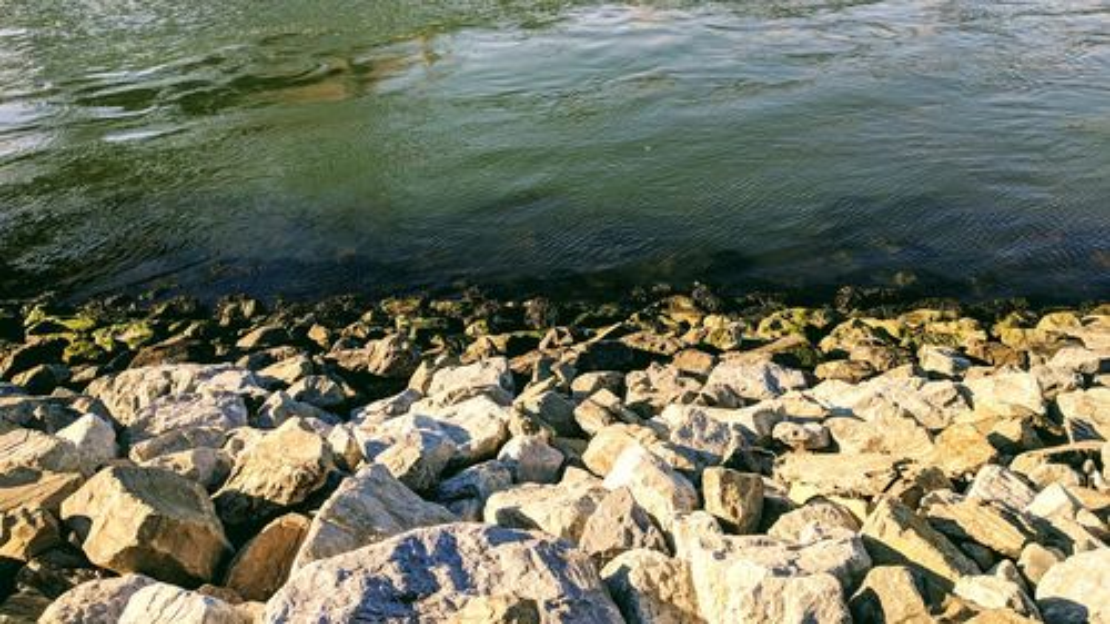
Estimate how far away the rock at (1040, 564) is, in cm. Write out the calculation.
Edge pixels: (1026, 579), (1060, 550)
Real size ≈ 23.1 cm
Apparent size = sqrt((1060 - 1026)^2 + (579 - 550)^2) = 45 px
Focal length ≈ 880 px
Distance = focal length * real size / apparent size = 880 * 23.1 / 45 = 451.7 cm
